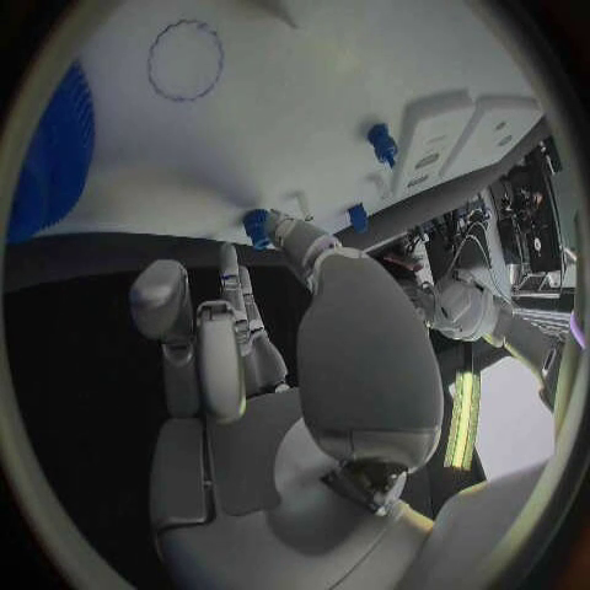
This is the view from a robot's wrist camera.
**What's the depth to the spot at pixel (x=344, y=193)?**
152 millimetres

**camera to the spot at pixel (x=353, y=205) distance pls**
188 millimetres

**camera to the spot at pixel (x=279, y=135) distance pls**
70 millimetres

**Which one is farther, camera-wise: the spot at pixel (x=290, y=175) or the spot at pixel (x=288, y=129)?**
the spot at pixel (x=290, y=175)

**For this image, determine the depth of the spot at pixel (x=395, y=135).**
82 millimetres

**how far the spot at pixel (x=288, y=129) from the spot at pixel (x=290, y=175)**
35 millimetres

**i need the depth for the spot at pixel (x=215, y=176)**
77 millimetres

